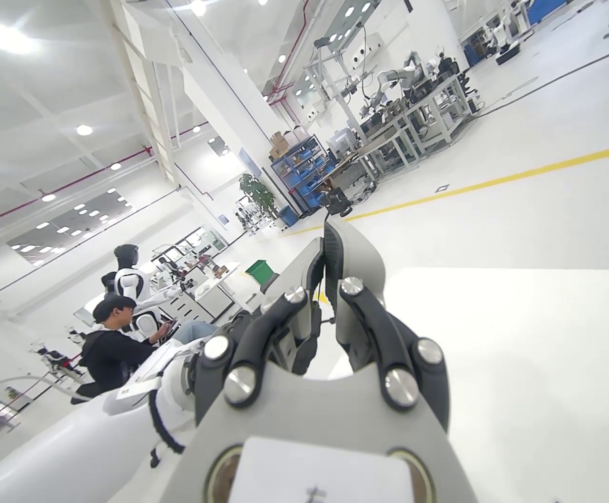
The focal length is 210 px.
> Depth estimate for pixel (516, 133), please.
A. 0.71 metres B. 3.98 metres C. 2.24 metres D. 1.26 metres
C
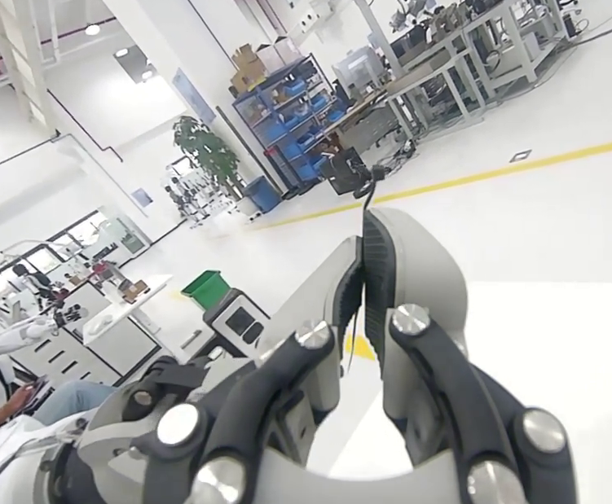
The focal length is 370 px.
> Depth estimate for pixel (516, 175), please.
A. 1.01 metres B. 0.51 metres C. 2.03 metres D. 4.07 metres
C
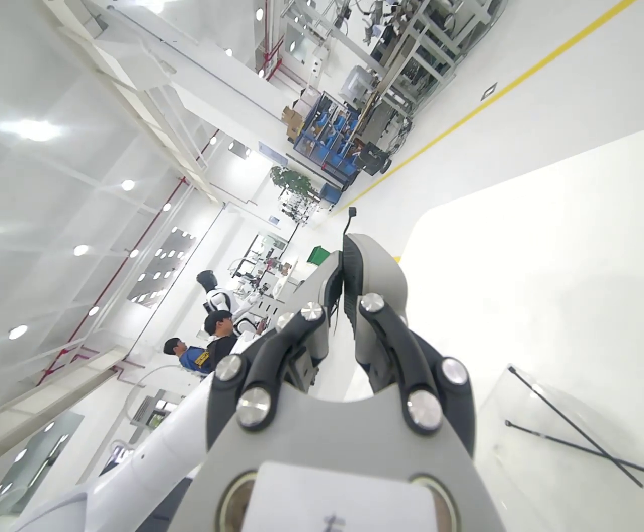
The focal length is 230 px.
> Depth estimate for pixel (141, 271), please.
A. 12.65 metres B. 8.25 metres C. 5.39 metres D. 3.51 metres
C
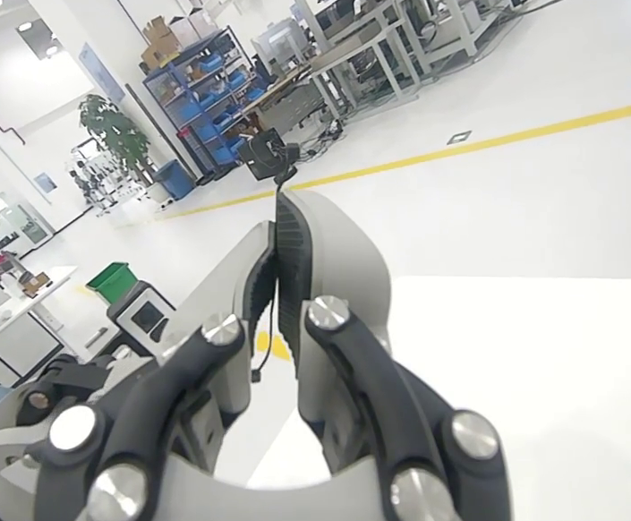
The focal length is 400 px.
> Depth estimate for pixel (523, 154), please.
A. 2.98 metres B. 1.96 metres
B
